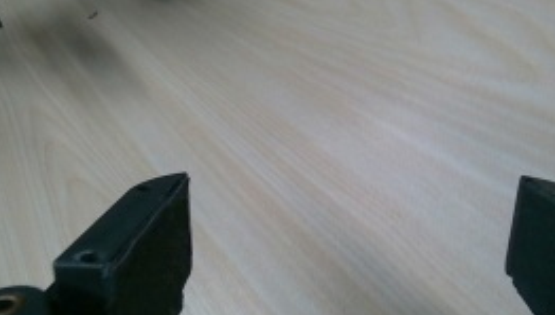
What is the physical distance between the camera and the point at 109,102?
10.83 inches

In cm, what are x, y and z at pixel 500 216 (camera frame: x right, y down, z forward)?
(7.3, 1.9, 14.6)

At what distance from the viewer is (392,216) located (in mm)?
162

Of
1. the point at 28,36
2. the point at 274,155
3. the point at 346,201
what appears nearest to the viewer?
the point at 346,201

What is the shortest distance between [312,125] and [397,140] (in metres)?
0.04

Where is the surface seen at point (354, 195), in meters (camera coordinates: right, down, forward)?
(0.030, 0.015, 0.173)

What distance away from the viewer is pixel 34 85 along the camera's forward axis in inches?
12.65

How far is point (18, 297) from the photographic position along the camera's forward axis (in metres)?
0.07

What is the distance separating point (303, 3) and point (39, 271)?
19.0 cm

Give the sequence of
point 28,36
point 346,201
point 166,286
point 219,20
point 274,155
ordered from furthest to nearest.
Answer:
point 28,36 → point 219,20 → point 274,155 → point 346,201 → point 166,286

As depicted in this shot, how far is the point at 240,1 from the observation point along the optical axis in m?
0.28

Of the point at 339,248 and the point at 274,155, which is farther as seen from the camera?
the point at 274,155

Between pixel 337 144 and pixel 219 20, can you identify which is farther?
pixel 219 20

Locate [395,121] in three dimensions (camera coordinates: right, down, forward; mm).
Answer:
(48, -15, 186)

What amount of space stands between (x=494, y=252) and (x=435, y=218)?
0.02 m

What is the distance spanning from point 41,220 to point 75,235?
3.0 cm

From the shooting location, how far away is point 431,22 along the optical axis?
21.0 cm

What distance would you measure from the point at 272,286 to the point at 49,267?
0.373ft

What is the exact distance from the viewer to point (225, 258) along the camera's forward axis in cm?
18.0

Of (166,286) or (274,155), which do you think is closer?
(166,286)

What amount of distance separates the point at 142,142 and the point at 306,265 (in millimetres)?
119

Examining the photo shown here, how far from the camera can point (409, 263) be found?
150 mm

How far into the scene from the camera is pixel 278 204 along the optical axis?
185mm
